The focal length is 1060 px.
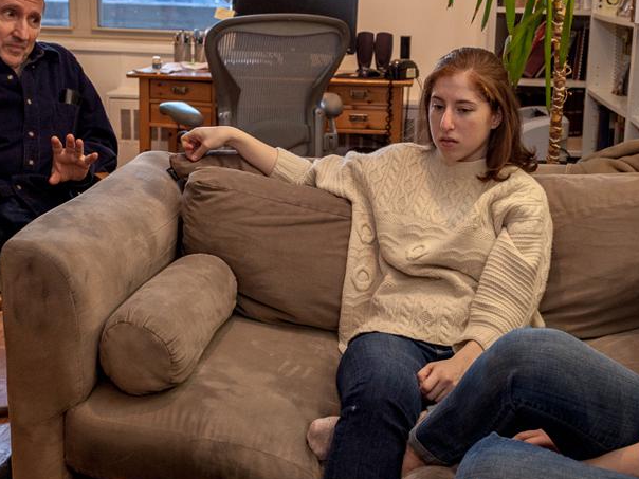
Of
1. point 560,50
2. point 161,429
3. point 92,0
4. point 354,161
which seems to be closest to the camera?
point 161,429

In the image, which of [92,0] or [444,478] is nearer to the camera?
[444,478]

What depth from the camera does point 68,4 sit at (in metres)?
5.22

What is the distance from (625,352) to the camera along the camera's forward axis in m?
2.00

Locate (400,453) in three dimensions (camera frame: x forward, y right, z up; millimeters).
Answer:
(1695, 130, -342)

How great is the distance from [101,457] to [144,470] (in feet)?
0.26

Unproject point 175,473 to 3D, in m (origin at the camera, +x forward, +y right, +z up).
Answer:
(1.78, -0.24, -0.39)

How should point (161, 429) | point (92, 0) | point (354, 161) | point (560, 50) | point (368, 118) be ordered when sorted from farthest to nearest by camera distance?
point (92, 0)
point (368, 118)
point (560, 50)
point (354, 161)
point (161, 429)

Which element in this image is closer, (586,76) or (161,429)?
(161,429)

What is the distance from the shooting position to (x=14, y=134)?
93.0 inches

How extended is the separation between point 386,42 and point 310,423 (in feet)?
9.35

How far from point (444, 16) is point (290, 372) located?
326cm

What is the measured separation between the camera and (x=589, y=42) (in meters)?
4.42

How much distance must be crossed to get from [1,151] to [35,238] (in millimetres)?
631

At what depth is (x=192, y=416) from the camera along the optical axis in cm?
180

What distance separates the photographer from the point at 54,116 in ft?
7.87

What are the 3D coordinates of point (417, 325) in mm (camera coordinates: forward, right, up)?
(1971, 182, -160)

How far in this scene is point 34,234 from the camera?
1814 millimetres

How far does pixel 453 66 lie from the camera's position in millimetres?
2031

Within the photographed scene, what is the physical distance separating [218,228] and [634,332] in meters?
0.87

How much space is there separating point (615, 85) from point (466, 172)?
2385 mm

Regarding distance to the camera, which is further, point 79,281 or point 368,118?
point 368,118

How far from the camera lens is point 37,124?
7.79ft
